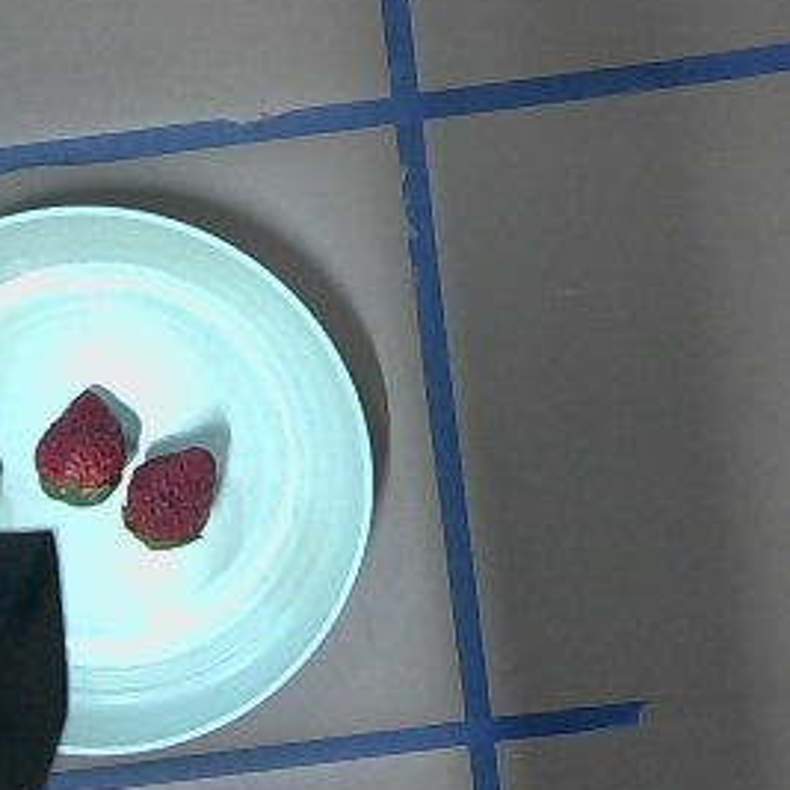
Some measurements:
(1) Would you say the strawberry located at column 87, row 448 is wider than 5.2 centimeters? (Y/N)
Solution: N
(2) depth of the plate
Answer in cm.
Solution: 48.8
(3) How far apart are the strawberry located at column 87, row 448 and the plate located at column 39, row 306 in real space, point to point (cm)?
Solution: 5.4
